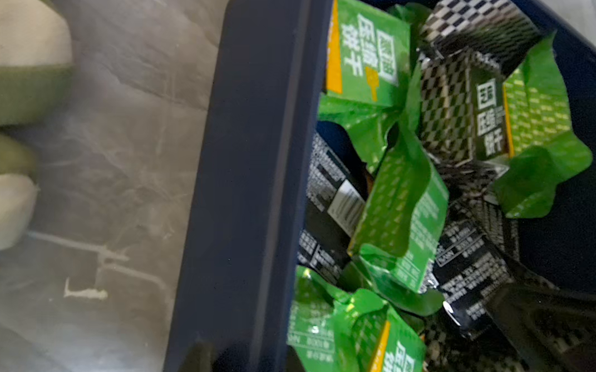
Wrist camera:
farther from viewpoint pixel [108, 131] vs pixel [494, 345]: pixel [494, 345]
distance to pixel [590, 131] minus distance to pixel [433, 31]: 5.7 centimetres
range pixel [590, 131] to pixel [543, 73]: 5.6 centimetres
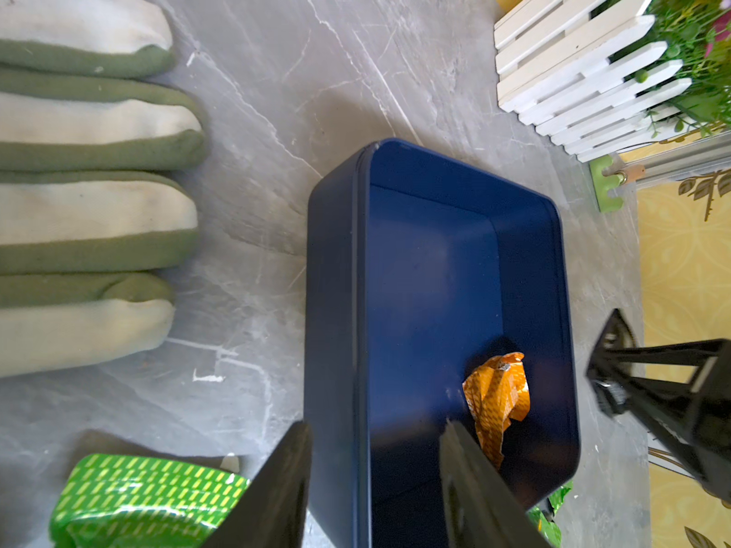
farther from viewpoint pixel [104, 237] vs pixel [150, 77]: pixel [150, 77]
distance to pixel [641, 171] minus distance to pixel [30, 63]: 37.8 centimetres
range pixel [150, 77] to pixel [104, 237]: 7.5 centimetres
